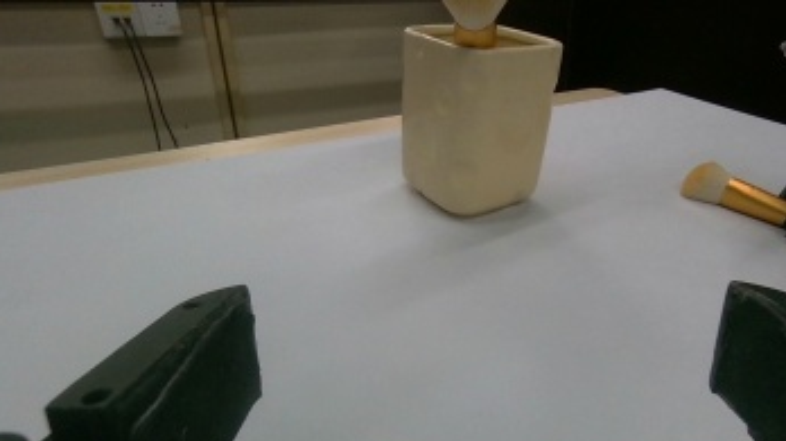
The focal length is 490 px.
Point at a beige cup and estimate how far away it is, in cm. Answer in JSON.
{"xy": [477, 91], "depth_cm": 28.0}
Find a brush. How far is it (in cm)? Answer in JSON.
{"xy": [477, 28], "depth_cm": 25.8}
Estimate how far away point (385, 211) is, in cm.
33.8
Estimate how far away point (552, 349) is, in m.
0.232
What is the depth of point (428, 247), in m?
0.302
